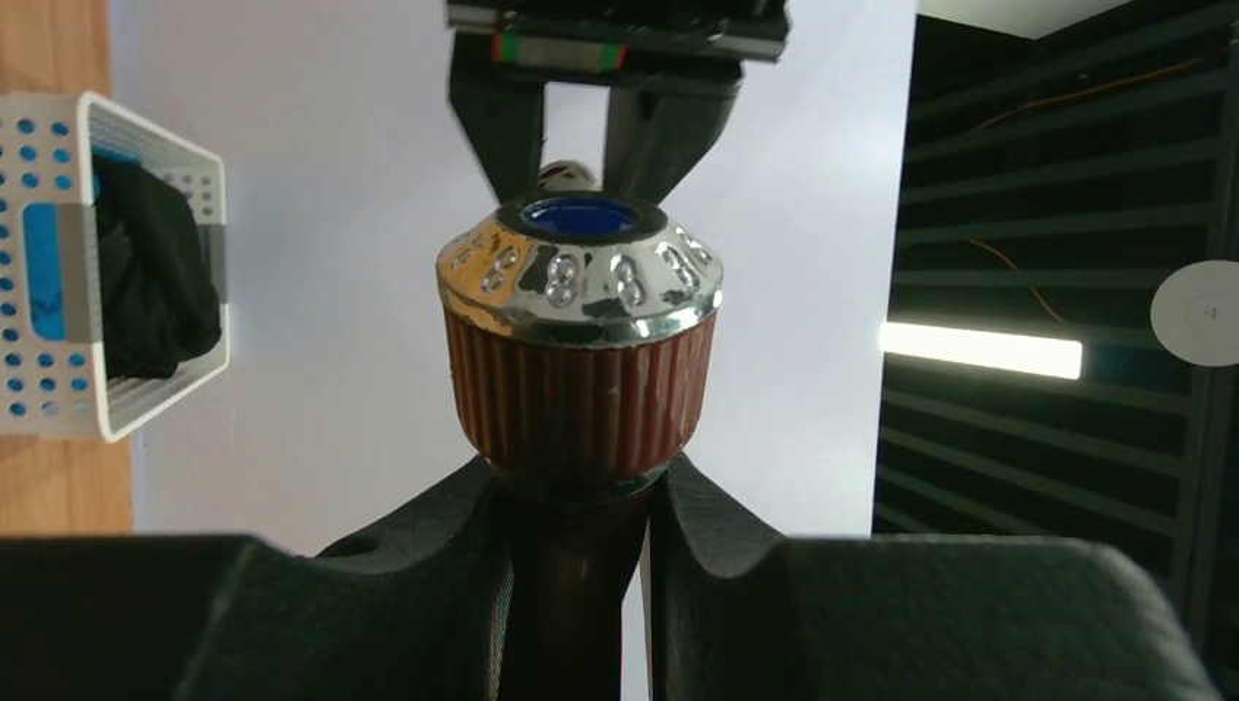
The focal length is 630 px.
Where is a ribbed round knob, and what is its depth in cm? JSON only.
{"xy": [579, 284], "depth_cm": 7.4}
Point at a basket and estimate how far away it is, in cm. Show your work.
Pixel: (62, 402)
Edge pixels: (114, 102), (114, 440)
Span in pixels = 440 - 102 = 338 px
True span ≈ 21.1 cm
Distance = focal length × true span / span in pixels = 630 × 21.1 / 338 = 39.3 cm
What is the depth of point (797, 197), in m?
0.83
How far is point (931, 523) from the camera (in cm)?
219.8
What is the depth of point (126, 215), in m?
0.48
